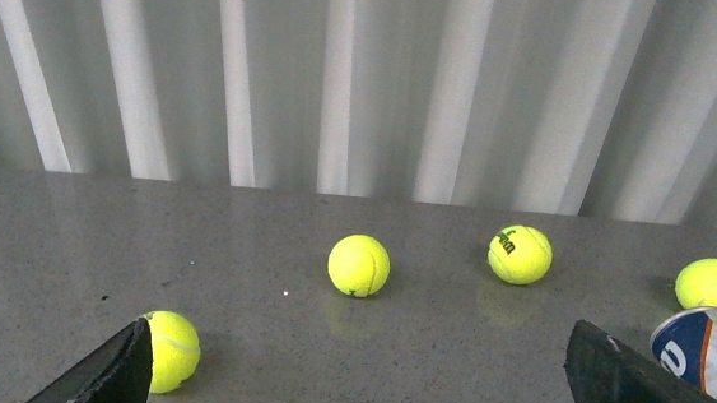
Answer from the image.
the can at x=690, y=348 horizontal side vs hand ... right
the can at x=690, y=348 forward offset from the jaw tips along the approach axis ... 0.223m
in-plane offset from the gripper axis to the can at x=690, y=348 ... right 0.295m and down 0.210m
